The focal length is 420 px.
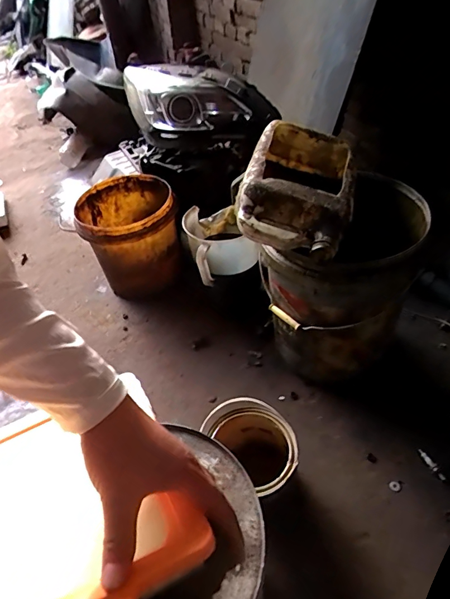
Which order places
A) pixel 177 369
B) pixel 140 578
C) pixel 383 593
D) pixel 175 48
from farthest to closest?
pixel 175 48, pixel 177 369, pixel 383 593, pixel 140 578

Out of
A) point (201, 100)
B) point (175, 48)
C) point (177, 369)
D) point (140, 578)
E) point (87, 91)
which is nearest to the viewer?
point (140, 578)

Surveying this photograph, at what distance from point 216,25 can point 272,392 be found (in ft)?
6.425

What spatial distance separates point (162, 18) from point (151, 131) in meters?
1.450

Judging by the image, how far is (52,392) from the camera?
0.909 feet

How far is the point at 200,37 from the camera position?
2.221 m

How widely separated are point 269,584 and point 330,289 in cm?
50.0

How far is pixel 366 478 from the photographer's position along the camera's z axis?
80.0 cm

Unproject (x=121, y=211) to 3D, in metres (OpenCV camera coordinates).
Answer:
(-0.312, -0.268, 1.262)

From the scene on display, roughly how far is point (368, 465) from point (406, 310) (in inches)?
17.36

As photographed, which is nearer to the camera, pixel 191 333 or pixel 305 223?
pixel 305 223

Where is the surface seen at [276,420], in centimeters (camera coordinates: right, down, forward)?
(9.1, 21.4, 73.4)

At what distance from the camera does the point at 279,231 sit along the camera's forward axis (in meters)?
0.664

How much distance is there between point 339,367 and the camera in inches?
34.70

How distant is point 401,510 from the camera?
0.754 meters

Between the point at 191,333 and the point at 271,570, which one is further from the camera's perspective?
the point at 191,333

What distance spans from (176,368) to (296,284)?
43.1cm

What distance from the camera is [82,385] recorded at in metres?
0.278

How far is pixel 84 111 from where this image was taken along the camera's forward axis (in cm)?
175.1

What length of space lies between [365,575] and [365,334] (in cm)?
40.5

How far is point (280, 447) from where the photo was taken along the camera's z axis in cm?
81.0

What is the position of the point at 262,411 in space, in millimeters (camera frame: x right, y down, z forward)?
(68, 202, 755)

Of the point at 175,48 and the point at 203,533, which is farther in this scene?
the point at 175,48
